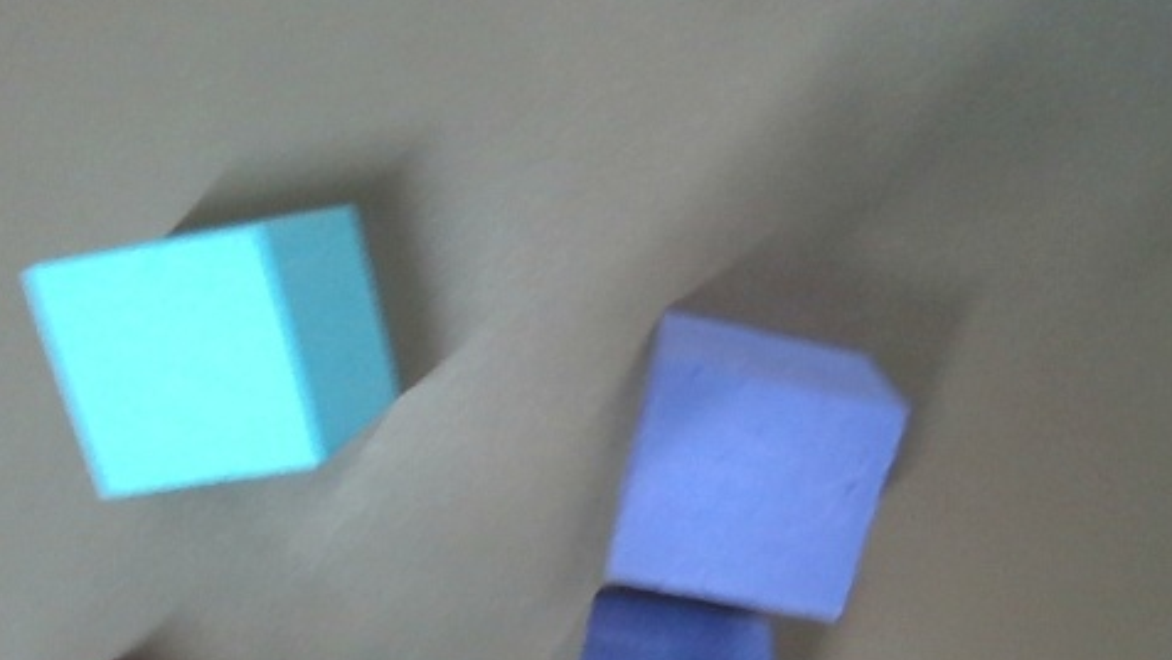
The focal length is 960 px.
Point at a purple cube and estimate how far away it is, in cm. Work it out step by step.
Position in the image: (754, 469)
Opposite edges: (634, 444), (877, 498)
Apparent span = √((877 - 634)² + (498 - 444)²) = 249 px
Real span ≈ 6.2 cm
Depth = focal length · real span / apparent span = 960 · 6.2 / 249 = 23.9 cm
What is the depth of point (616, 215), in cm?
27.6
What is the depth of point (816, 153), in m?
0.269
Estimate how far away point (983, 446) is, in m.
0.293
